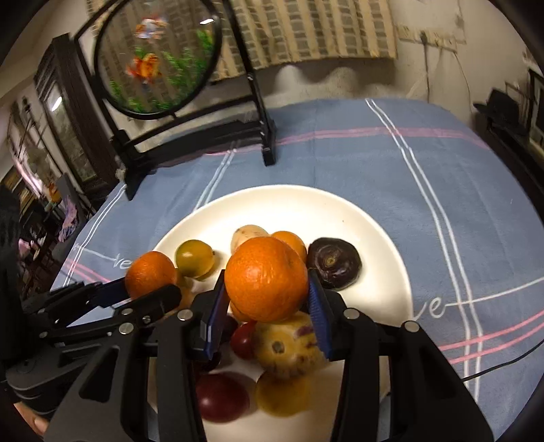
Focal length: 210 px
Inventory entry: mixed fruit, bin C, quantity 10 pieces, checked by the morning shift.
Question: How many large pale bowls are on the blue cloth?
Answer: There is one large pale bowl.

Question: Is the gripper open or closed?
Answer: Closed on a round orange fruit

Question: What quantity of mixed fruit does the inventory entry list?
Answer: 10 pieces

Question: Work out how far the round painted screen at (158,58) is from the camera's viewpoint. (Unit: cm) Answer in JSON.
Answer: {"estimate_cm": 25}

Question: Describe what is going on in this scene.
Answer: A black gripper is holding a round orange fruit over a pale bowl of mixed fruit. The bowl rests on a blue cloth with white and pink lines. Behind it is a round, dark-framed panel showing flowers and leaves, with a cream patterned cloth in the background.

